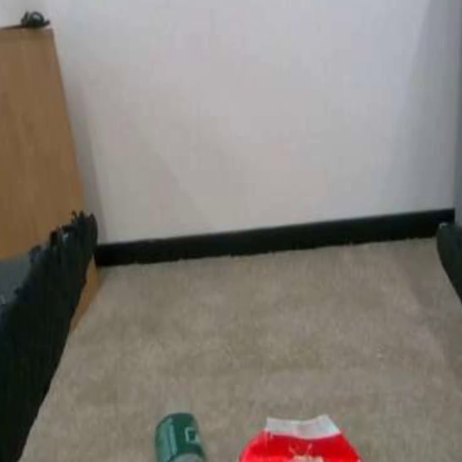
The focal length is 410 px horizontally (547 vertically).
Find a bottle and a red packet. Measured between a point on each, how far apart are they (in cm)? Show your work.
Bottle: at (178, 445), depth: about 47.7 cm
Red packet: at (296, 458), depth: about 47.7 cm
Difference across the image: about 13.8 cm
Depth difference = 47.7 - 47.7 = 0.0 cm
Distance = sqrt(difference across the image^2 + depth difference^2) = sqrt(13.8^2 + 0.0^2) = 13.8 cm
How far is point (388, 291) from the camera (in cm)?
79.8
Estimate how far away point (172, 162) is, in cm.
96.2
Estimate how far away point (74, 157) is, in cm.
88.9
